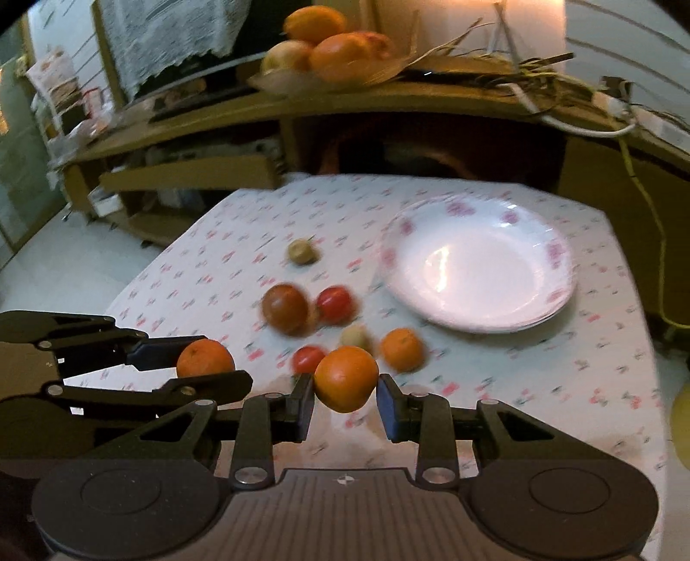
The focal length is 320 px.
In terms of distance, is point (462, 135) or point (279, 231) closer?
point (279, 231)

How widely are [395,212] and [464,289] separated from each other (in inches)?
5.86

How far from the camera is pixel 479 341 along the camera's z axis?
0.231 metres

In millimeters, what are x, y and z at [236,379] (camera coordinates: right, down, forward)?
(-53, 36, 142)

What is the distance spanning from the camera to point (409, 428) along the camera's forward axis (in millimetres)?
92

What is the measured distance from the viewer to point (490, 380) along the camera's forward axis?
0.206 metres

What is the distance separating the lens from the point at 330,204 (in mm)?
403

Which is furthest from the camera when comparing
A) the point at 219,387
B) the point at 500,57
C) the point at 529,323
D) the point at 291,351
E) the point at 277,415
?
the point at 500,57

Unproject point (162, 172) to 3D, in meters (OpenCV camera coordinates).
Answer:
(-0.390, -0.274, 0.549)

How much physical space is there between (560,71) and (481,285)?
1.944ft

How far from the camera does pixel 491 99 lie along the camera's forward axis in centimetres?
29.3

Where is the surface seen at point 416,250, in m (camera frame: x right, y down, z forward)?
(0.066, -0.051, 0.299)

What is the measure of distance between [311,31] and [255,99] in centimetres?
16.5

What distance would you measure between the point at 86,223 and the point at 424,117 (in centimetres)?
177.5

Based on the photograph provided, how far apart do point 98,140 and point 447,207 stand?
128.7 centimetres

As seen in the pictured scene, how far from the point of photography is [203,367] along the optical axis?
14.5cm

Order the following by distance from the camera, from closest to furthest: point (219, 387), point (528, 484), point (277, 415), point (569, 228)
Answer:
point (528, 484), point (277, 415), point (219, 387), point (569, 228)

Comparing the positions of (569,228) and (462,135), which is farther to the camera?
(462,135)

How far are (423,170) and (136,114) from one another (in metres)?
1.060

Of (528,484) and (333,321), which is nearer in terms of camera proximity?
(528,484)

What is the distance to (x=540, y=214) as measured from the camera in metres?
0.321

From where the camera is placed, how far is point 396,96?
330mm

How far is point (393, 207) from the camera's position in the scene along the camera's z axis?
14.68 inches
